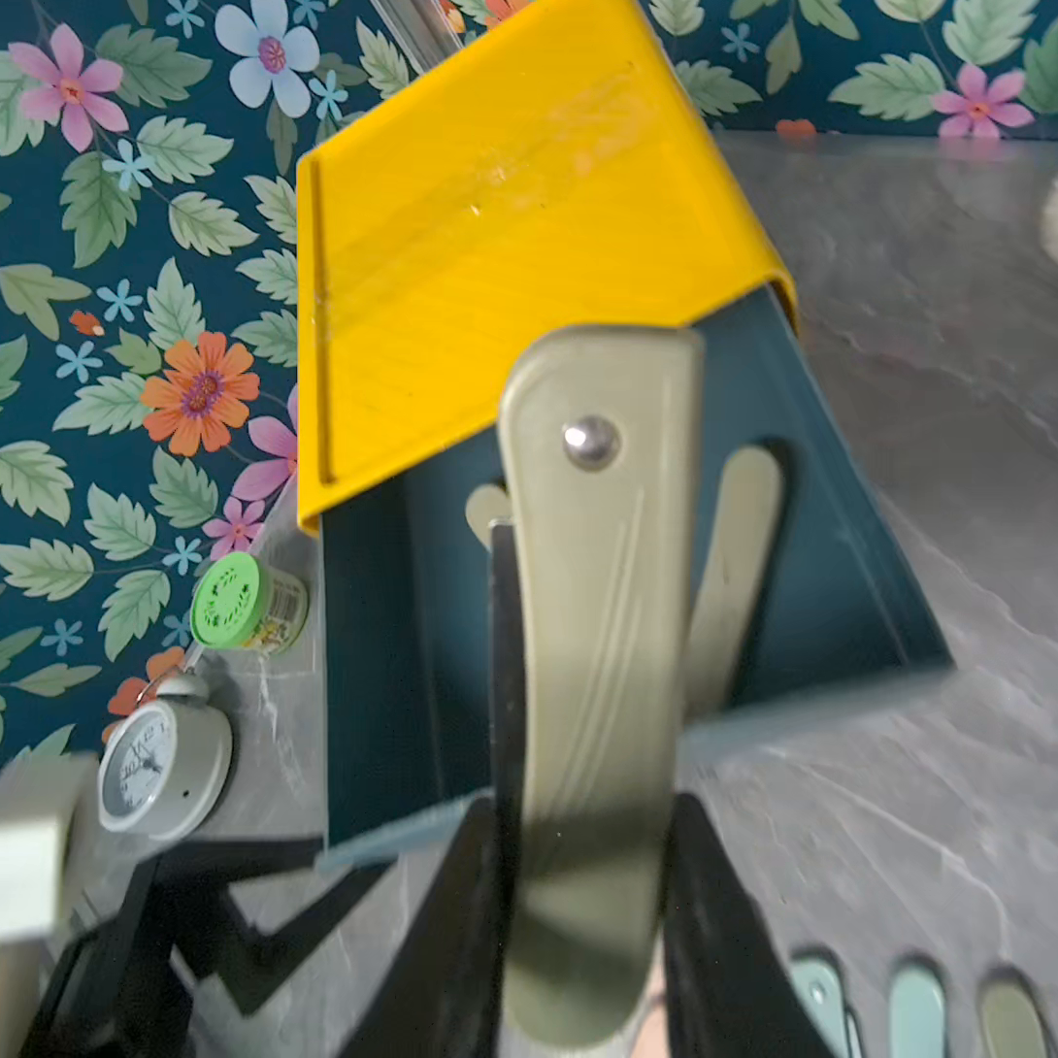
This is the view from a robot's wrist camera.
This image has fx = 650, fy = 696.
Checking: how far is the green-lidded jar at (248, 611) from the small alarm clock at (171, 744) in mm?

100 millimetres

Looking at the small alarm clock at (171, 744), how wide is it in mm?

94 millimetres

